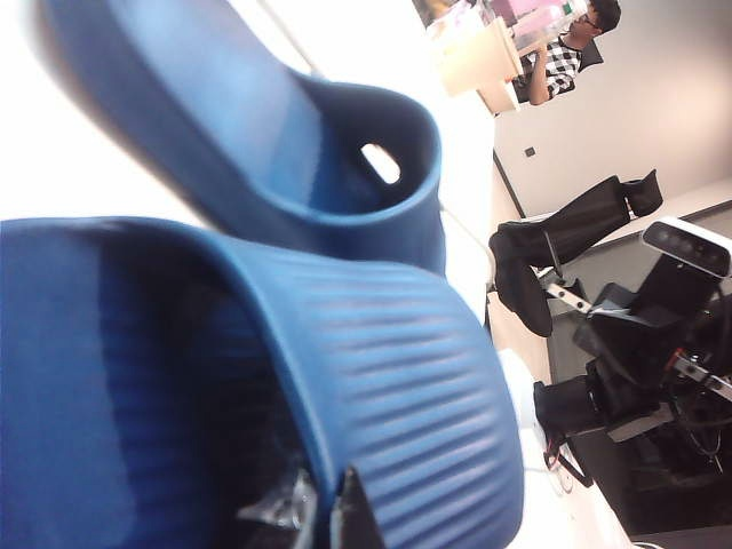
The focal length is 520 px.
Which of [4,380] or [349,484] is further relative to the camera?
[4,380]

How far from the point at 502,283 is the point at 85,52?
268.4cm

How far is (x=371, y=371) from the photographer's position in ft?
0.416

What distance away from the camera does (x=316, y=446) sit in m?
0.100

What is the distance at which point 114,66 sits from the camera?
0.577 ft

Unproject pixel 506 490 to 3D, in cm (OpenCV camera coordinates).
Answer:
(3.7, 6.1, 14.7)

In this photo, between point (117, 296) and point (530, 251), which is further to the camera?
point (530, 251)

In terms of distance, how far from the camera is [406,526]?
11.8 centimetres

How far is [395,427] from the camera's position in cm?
12.5

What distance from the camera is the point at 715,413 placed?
0.506 meters

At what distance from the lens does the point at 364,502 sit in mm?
85

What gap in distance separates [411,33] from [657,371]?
495 mm

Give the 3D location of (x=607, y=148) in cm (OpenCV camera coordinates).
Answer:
(187.3, -103.2, 421.1)

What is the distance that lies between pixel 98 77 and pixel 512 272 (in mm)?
2688

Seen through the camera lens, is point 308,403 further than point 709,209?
No

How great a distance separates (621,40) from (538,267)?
2110 millimetres

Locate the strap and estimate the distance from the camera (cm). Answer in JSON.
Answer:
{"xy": [389, 379], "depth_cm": 13.0}

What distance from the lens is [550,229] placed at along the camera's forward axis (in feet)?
8.582
